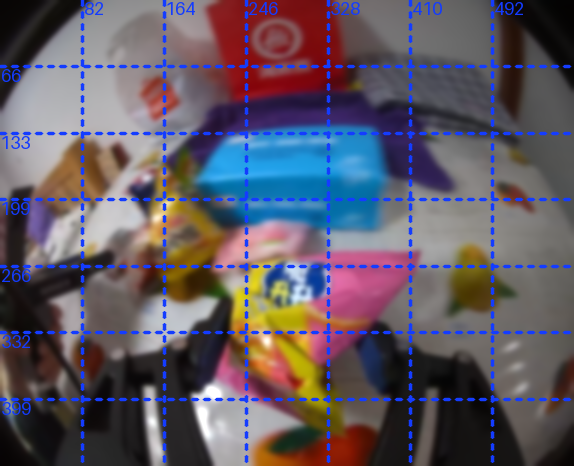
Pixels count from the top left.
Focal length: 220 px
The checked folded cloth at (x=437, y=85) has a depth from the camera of 28 centimetres.
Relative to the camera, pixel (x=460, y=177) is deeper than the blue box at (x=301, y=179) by 5 centimetres.
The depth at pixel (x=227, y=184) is 17 centimetres.
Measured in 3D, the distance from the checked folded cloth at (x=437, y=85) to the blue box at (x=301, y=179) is 41 centimetres.
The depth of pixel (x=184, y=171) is 19 centimetres.
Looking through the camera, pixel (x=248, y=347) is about 8 centimetres away.
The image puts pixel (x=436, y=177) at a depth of 19 centimetres.
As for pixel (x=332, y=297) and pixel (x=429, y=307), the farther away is pixel (x=429, y=307).
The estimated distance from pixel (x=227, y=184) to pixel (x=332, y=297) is 13 centimetres.
